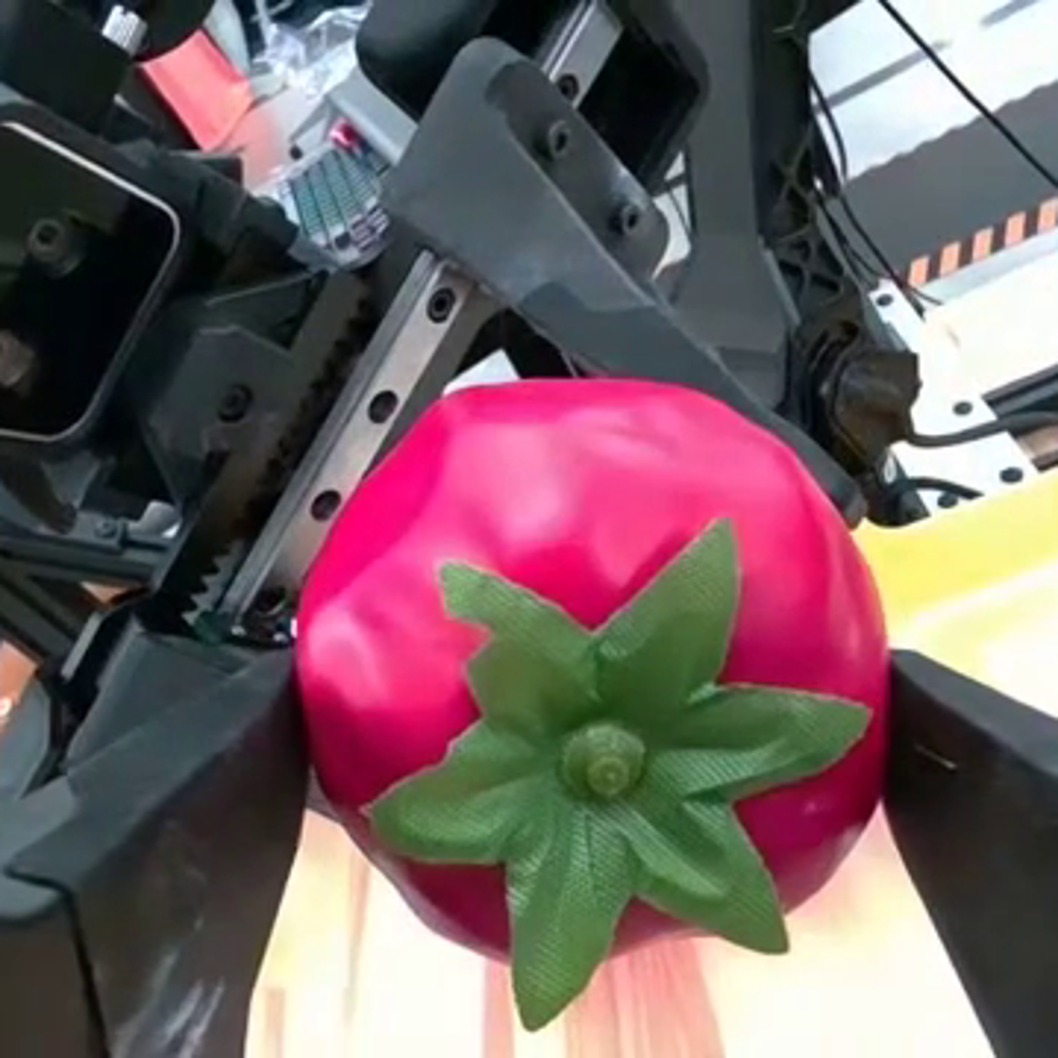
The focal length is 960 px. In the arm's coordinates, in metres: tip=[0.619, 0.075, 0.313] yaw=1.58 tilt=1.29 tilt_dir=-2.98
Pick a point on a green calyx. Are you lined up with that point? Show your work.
Green calyx: at (586, 762)
Spot straight below the gripper: (595, 698)
Error right in the image ≈ 0.004 m
Error up in the image ≈ -0.022 m
Image right, in the arm's axes = (cos(yaw), sin(yaw)) = (cos(1.58), sin(1.58)) = (-0.009, 1.000)
Image up, in the arm's axes = (-sin(yaw), cos(yaw)) = (-1.000, -0.009)
Move = error right * image right + error up * image up = 0.004 * (-0.009, 1.000) + (-0.022) * (-1.000, -0.009) = (0.022, 0.004) m
Goal = tip + move = (0.619, 0.075) + (0.022, 0.004) = (0.641, 0.079) m
Distance to move = sqrt(0.022^2 + 0.004^2) = 0.022 m
Lined up (within 0.02 m)? 0.022 >= 0.02, so no
